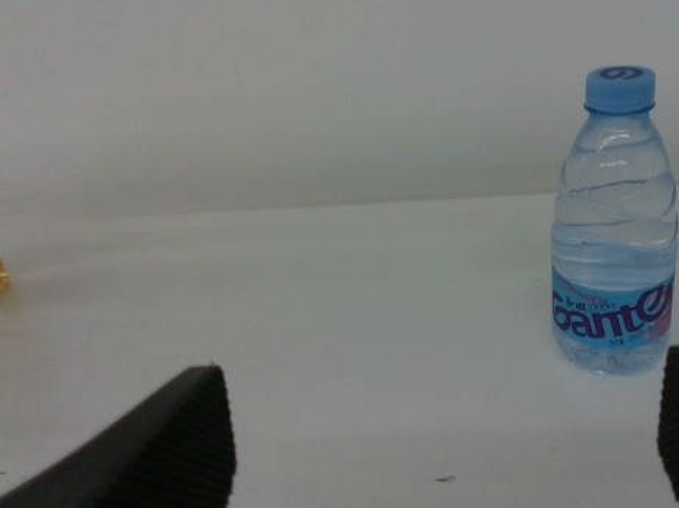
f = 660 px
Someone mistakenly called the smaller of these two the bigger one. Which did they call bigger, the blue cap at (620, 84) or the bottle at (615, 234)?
the blue cap
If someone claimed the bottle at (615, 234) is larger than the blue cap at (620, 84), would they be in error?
no
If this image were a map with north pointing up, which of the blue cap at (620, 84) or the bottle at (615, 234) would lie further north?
the blue cap
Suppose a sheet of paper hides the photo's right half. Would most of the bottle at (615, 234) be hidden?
yes
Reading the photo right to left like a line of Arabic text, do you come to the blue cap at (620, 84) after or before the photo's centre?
before
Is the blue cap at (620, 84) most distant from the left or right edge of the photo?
left
